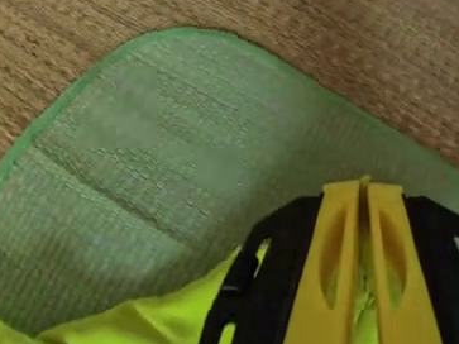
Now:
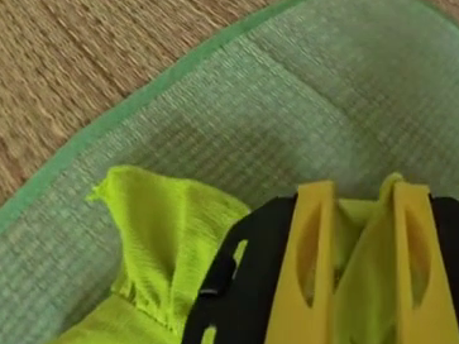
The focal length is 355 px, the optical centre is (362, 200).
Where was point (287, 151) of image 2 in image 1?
[77, 257]
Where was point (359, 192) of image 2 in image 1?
[145, 285]
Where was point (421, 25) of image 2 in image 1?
[221, 69]
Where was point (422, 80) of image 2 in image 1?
[215, 138]
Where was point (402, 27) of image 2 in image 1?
[197, 78]
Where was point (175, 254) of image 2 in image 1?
out of view
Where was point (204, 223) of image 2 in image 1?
out of view
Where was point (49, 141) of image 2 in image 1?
out of view
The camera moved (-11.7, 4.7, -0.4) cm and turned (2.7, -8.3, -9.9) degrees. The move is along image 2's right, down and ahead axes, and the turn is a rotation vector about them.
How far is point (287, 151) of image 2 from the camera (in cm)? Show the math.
In image 1: (77, 257)
Lens distortion: too large to triangulate
Depth by eye ≈ 21.5 cm
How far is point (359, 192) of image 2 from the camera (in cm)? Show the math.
In image 1: (145, 285)
Lens distortion: too large to triangulate
Depth by eye ≈ 22.2 cm
